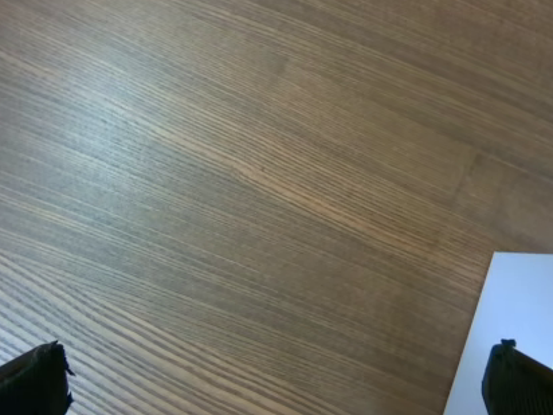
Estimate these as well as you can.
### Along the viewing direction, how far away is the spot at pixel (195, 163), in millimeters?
About 323 millimetres.

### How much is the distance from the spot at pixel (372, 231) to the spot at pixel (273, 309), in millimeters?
It's about 94 millimetres.

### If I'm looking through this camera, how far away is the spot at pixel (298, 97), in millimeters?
Roughly 333 millimetres.

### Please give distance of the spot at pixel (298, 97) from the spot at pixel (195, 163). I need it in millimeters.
About 93 millimetres apart.

